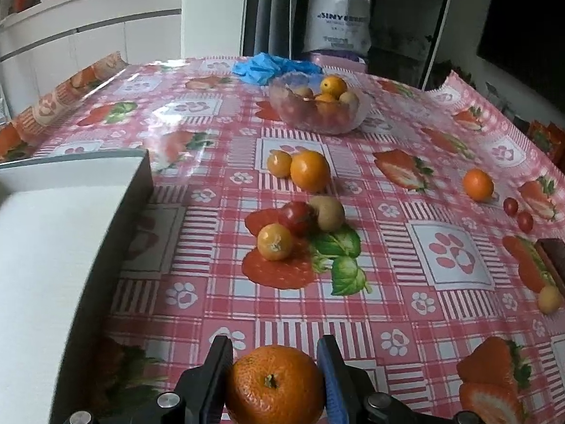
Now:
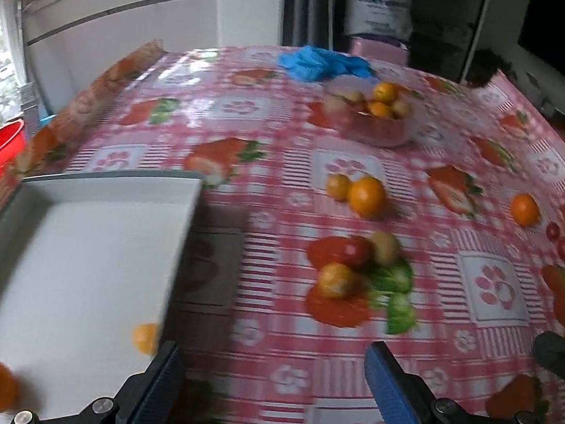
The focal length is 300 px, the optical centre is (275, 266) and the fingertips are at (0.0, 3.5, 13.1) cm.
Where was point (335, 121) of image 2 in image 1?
[281, 112]
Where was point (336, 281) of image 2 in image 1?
[272, 238]
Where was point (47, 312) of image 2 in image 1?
out of view
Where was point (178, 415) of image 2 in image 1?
[105, 382]
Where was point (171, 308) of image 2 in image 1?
[106, 275]
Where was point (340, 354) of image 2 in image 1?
[282, 316]
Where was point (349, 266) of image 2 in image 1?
[289, 229]
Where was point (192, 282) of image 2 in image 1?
[132, 252]
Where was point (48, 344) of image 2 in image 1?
out of view
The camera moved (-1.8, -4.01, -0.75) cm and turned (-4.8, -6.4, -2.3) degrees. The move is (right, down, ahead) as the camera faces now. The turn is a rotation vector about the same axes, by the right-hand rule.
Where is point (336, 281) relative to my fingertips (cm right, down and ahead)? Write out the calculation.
In image 1: (272, 238)
Lens distortion: small
Without the rotation = (272, 238) rotated by (4.8, 6.4, 2.3) degrees = (307, 213)
Shift in y = 213 - 281 = -68 px
Pixels from centre = 213 - 266 = -53 px
Depth = (focal length * move down - pixels from centre * move ahead) / shift = (300 * (-4.01) - (-53) * (-0.75)) / (-68) = (-1203 - 39.75) / (-68) = -1242.75 / (-68) = 18.3 cm
Right of the camera = (x - centre x) * depth / focal length = (336 - 275) * 18.3 / 300 = 3.7 cm
Down from the camera = (y - centre y) * depth / focal length = (281 - 266) * 18.3 / 300 = 0.9 cm
From the fingertips = (right, down, depth) - fingertips = (3.7, 0.9, 18.3) - (0.0, 3.5, 13.1) = (3.7, -2.6, 5.2) cm
Between the fingers? no
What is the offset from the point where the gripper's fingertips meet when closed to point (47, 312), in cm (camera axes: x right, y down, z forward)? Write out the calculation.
In image 1: out of view, so can't triangulate
Depth by eye ~ 17.6 cm
Right of the camera ~ -17.1 cm
Down from the camera ~ 3.4 cm
From the fingertips = (right, down, depth) - fingertips = (-17.1, 3.4, 17.6) - (0.0, 3.5, 13.1) = (-17.1, -0.1, 4.5) cm
Between the fingers? no
